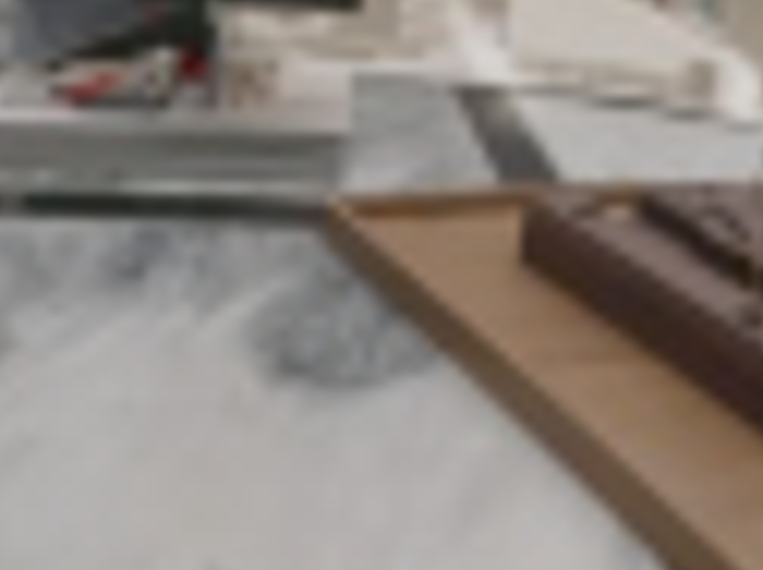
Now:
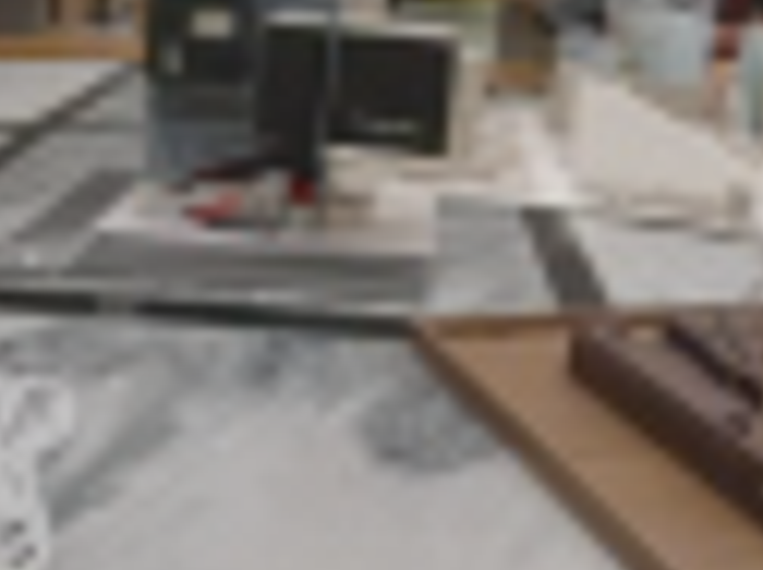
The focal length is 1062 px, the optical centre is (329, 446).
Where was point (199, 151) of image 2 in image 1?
[74, 28]
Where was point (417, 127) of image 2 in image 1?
out of view
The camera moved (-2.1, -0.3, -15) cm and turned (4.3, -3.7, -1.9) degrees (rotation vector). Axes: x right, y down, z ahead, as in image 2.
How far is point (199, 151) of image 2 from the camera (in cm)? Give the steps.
Same point in image 1: (74, 28)
Lens distortion: too large to triangulate
Depth by eye ≈ 97.6 cm
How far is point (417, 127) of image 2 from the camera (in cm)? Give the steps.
Same point in image 1: out of view, so can't triangulate
Depth by eye ≈ 80.9 cm
